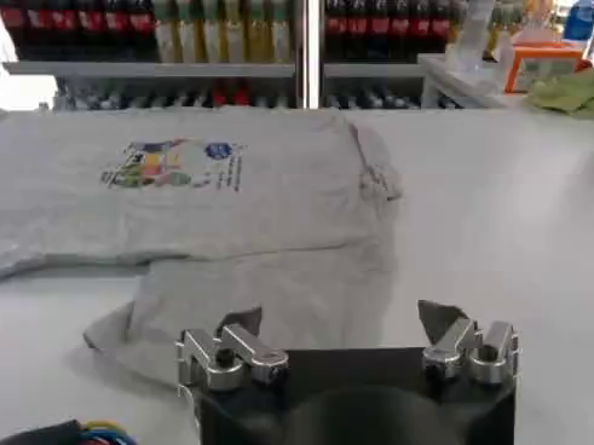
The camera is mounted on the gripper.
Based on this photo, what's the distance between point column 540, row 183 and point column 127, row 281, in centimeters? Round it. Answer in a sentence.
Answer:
The distance separating point column 540, row 183 and point column 127, row 281 is roughly 45 cm.
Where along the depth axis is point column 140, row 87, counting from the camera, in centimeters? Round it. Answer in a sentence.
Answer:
Measured from the camera, point column 140, row 87 is 156 cm away.
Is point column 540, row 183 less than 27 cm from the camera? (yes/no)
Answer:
No
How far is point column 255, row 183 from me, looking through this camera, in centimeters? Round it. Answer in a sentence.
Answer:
The depth of point column 255, row 183 is 45 cm.
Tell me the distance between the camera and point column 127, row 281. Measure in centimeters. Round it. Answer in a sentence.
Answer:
The z-distance from the camera to point column 127, row 281 is 31 cm.
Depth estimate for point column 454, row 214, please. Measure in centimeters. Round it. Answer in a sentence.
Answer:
The picture puts point column 454, row 214 at a depth of 39 cm.
